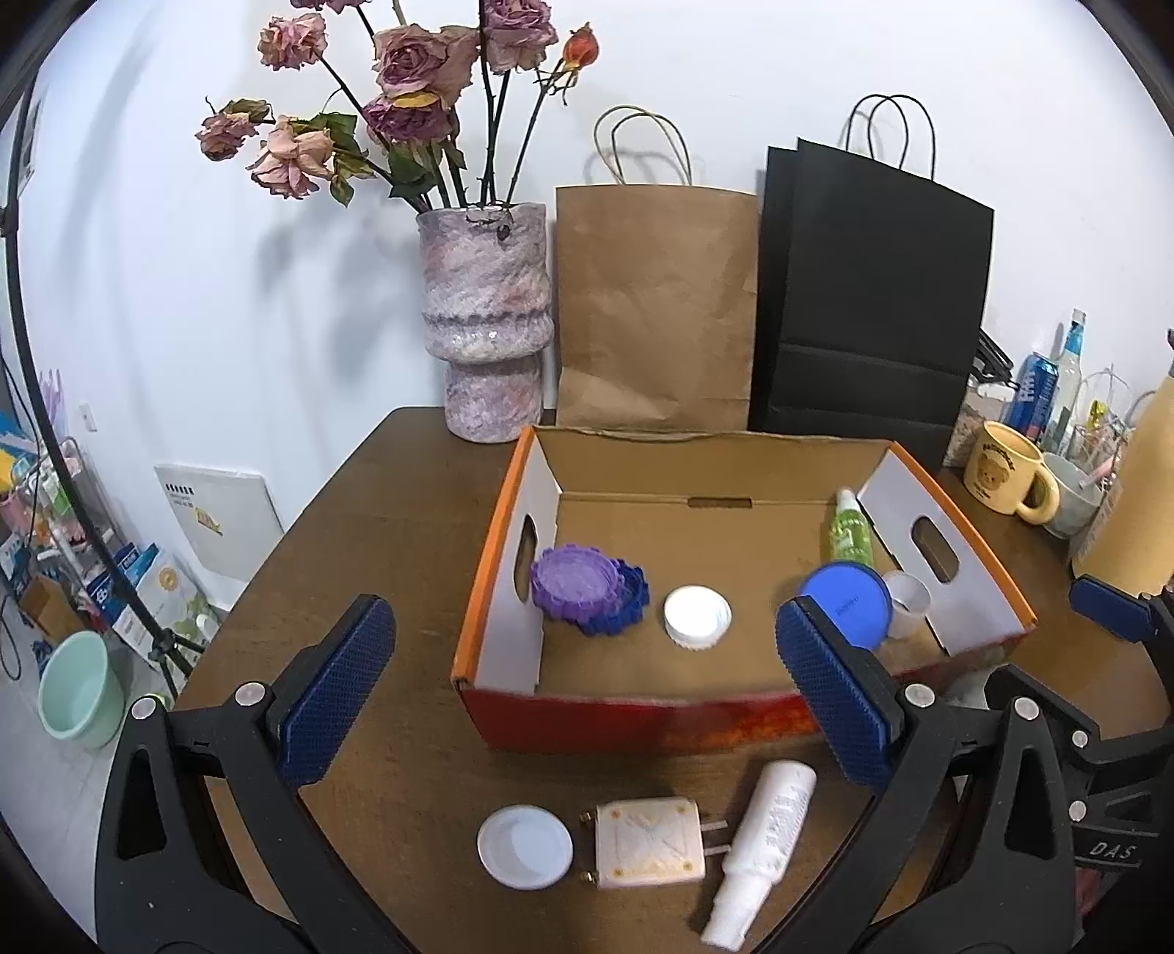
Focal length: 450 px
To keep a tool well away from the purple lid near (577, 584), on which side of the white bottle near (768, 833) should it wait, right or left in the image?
Right.
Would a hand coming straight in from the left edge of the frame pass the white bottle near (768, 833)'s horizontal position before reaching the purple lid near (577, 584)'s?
No.
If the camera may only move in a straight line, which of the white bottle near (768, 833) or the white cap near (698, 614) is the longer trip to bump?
The white cap.
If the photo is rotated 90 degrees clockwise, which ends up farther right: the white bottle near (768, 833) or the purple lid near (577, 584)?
The purple lid.
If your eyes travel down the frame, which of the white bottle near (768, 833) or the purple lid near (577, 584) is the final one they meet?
The white bottle.
